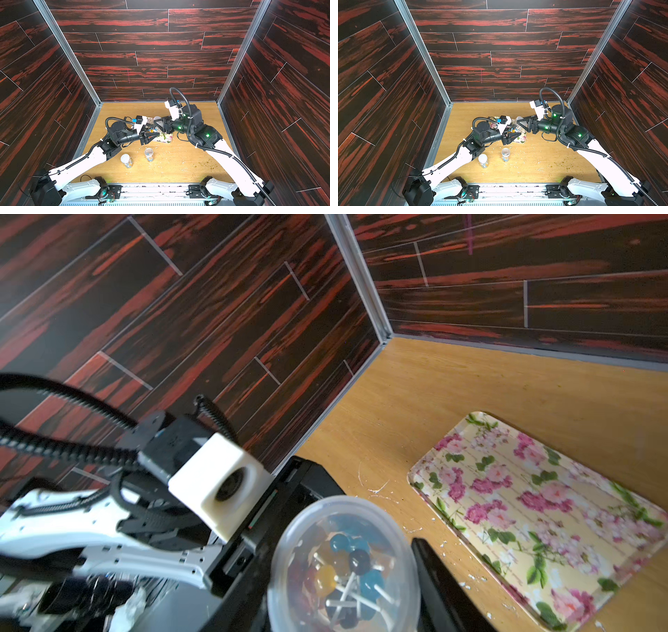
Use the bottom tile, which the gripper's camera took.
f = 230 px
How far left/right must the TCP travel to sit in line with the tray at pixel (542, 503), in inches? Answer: 12.6 inches to the right
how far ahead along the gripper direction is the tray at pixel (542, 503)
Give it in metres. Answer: 0.217 metres
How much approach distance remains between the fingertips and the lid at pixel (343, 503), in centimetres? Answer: 0.9 centimetres
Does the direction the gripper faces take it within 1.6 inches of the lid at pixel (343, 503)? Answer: yes
